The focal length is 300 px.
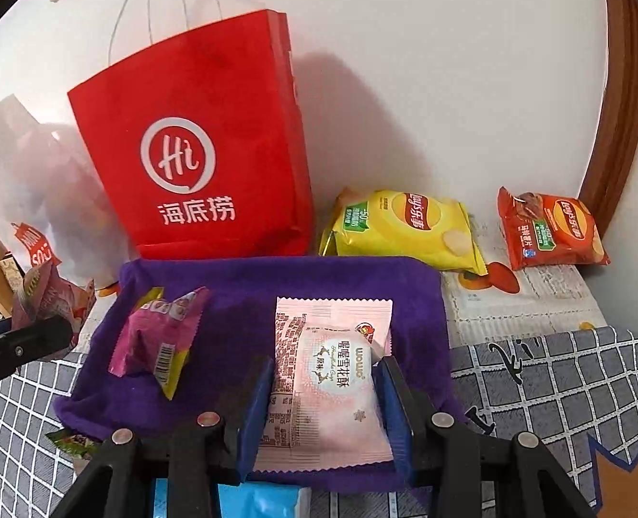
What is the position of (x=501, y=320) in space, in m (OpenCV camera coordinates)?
(0.187, 0.059, 0.257)

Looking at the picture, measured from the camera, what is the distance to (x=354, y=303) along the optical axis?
0.428ft

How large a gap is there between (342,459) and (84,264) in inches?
15.82

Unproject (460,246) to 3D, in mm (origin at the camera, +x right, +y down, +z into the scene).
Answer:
(159, -17, 307)

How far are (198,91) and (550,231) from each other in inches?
16.91

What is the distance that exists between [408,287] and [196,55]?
0.280 m

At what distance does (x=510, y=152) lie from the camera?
33.8 cm

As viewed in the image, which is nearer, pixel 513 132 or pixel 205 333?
pixel 205 333

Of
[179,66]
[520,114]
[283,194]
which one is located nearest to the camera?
[179,66]

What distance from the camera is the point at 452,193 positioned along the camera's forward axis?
1.273 feet

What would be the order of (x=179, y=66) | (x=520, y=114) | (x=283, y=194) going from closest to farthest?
1. (x=179, y=66)
2. (x=283, y=194)
3. (x=520, y=114)

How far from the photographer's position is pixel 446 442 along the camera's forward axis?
0.061 meters

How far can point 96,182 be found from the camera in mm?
309

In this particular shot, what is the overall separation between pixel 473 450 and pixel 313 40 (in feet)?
1.241

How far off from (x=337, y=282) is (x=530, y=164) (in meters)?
0.346

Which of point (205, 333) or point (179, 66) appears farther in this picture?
point (205, 333)

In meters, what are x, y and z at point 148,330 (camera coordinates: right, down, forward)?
(-0.142, 0.056, 0.210)

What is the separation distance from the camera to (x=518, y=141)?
12.80 inches

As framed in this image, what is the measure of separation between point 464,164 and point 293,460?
40.1 centimetres

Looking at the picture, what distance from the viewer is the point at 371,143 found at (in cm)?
35.7

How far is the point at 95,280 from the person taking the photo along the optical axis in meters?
0.334

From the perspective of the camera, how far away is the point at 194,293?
24.3 centimetres
